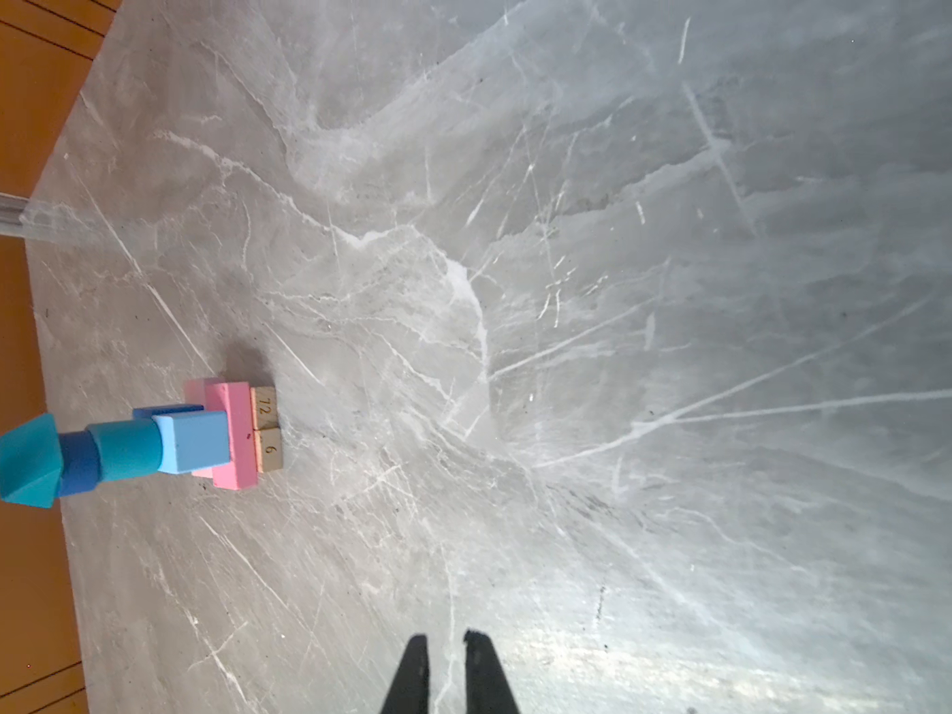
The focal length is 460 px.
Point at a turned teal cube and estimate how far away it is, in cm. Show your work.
Location: (24, 460)
Edge pixels: (21, 426), (37, 507)
Size in the image = sqrt((37 - 21)**2 + (507 - 426)**2) = 83 px
Real size ~ 3.7 cm
Distance = focal length * real size / size in the image = 460 * 3.7 / 83 = 20.5 cm
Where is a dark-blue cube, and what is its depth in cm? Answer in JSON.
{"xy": [167, 410], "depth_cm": 27.4}
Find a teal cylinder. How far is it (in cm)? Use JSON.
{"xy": [127, 454], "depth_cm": 24.4}
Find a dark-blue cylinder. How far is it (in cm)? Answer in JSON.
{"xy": [82, 464], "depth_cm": 23.0}
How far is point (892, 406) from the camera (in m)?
0.12
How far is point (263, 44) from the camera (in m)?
0.28
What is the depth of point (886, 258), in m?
0.12
